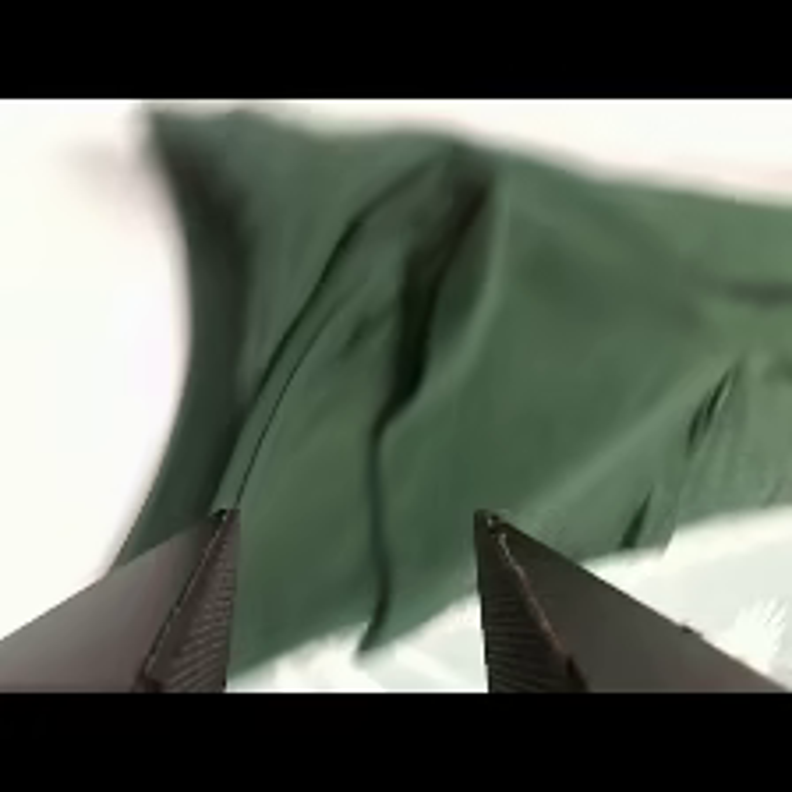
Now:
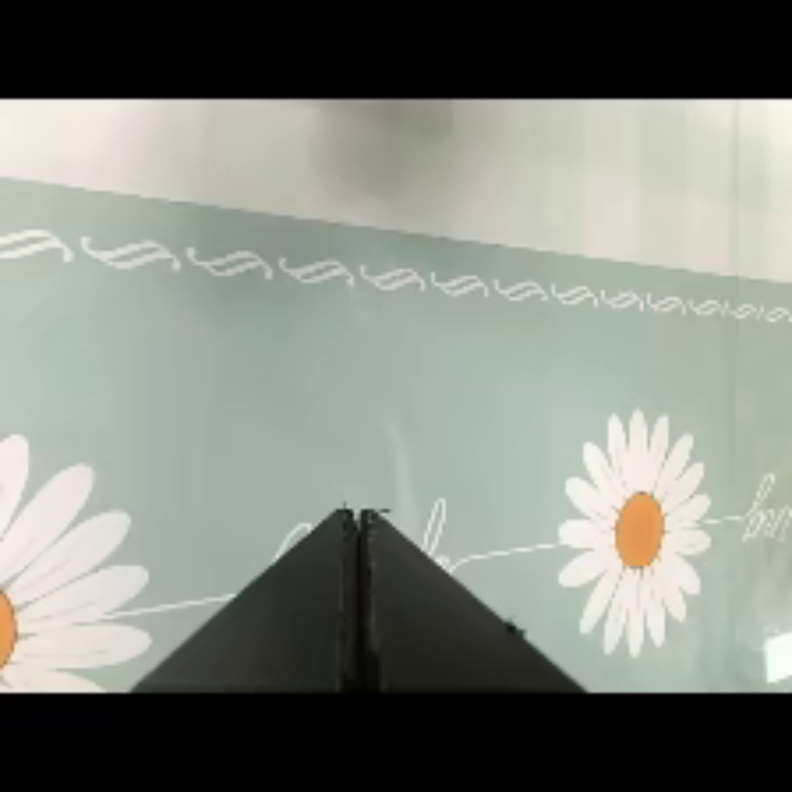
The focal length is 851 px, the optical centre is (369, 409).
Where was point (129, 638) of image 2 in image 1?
out of view
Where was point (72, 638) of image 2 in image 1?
out of view
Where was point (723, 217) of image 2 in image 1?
out of view
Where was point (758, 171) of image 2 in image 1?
out of view
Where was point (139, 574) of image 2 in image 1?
out of view
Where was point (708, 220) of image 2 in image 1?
out of view
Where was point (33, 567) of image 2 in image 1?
out of view
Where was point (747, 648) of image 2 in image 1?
out of view
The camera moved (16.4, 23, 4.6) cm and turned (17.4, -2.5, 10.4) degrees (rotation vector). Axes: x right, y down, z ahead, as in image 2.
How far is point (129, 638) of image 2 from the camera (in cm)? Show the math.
Same point in image 1: out of view, so can't triangulate
Depth by eye ~ 27.0 cm
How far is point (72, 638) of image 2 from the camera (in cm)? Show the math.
Same point in image 1: out of view, so can't triangulate
Depth by eye ~ 26.0 cm
